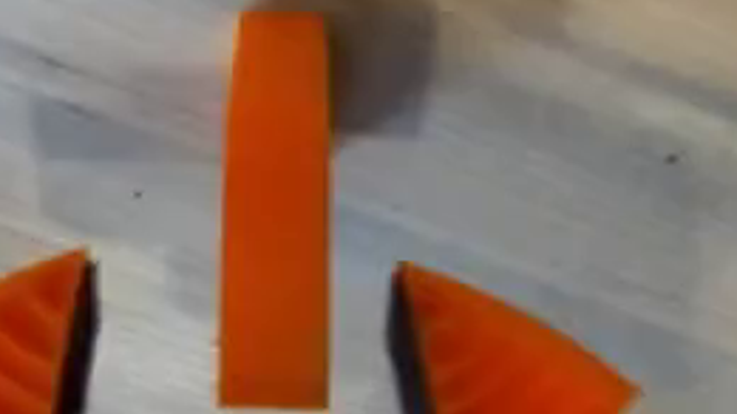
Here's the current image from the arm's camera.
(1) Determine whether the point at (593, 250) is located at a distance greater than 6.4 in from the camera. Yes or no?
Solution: Yes
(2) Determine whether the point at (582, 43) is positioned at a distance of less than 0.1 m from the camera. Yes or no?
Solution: No
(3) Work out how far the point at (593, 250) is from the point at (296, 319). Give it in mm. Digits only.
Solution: 115
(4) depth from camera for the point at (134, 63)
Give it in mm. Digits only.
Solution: 237
